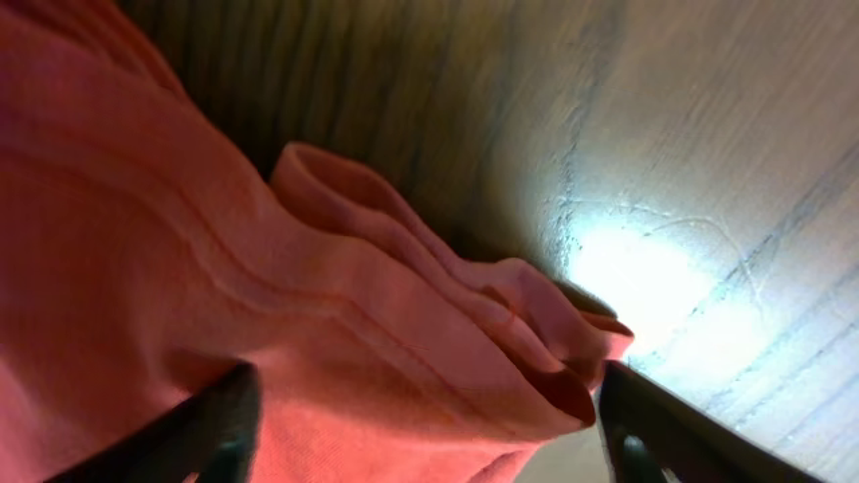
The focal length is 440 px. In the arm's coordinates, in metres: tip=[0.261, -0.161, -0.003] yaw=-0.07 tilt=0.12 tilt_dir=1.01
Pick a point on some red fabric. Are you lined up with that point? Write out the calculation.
Red fabric: pixel (185, 269)
Going straight down, the gripper lands at: (424, 399)
Gap right in the image ≈ -0.044 m
Gap up in the image ≈ 0.032 m
Image right, in the arm's axes = (cos(yaw), sin(yaw)) = (cos(-0.07), sin(-0.07)) = (0.998, -0.070)
Image up, in the arm's axes = (-sin(yaw), cos(yaw)) = (0.070, 0.998)
Move = gap right × image right + gap up × image up = -0.044 × (0.998, -0.070) + 0.032 × (0.070, 0.998) = (-0.042, 0.035) m
Target = tip + move = (0.261, -0.161) + (-0.042, 0.035) = (0.219, -0.126) m
Distance to move = √((-0.042)² + 0.035²) = 0.055 m
Lined up (within 0.02 m)? 0.055 ≥ 0.02, so no
